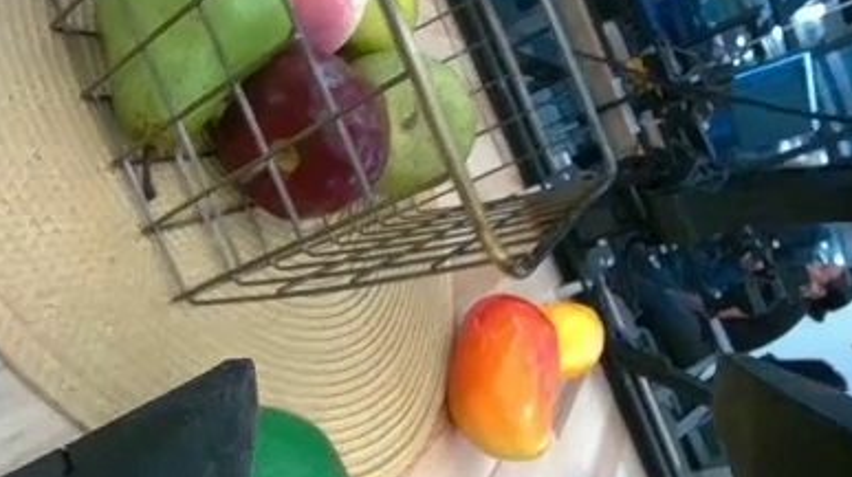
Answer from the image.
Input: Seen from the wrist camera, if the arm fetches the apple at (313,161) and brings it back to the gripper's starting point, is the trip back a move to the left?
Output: No.
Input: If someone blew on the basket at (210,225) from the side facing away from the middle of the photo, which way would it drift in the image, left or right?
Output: Right.
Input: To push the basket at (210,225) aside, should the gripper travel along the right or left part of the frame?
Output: Left.
